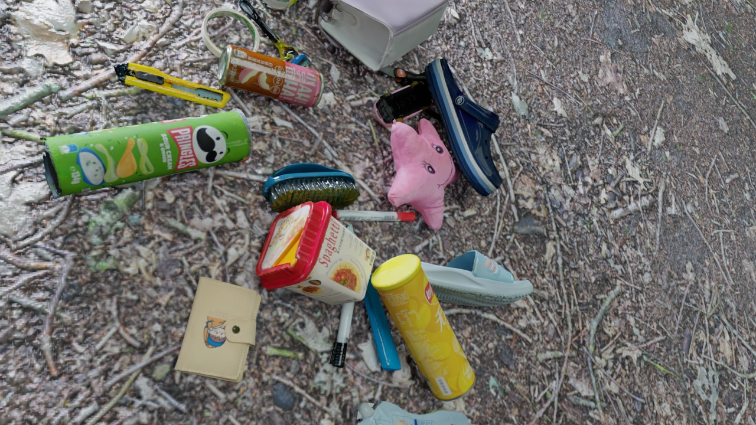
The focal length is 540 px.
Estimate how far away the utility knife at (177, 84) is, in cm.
73.9
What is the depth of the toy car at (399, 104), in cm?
92.9
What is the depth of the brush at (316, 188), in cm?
77.9
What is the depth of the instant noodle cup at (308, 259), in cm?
72.3
